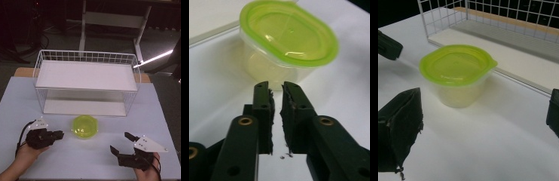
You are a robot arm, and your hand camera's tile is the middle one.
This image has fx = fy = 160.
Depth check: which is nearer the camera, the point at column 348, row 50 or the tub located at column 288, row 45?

the tub located at column 288, row 45

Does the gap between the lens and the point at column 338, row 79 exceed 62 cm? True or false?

false

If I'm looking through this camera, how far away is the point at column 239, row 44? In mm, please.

about 219 mm

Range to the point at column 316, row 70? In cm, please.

about 24.6 cm

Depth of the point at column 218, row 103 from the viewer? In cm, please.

about 15.8 cm

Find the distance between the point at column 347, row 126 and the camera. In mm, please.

about 203 mm

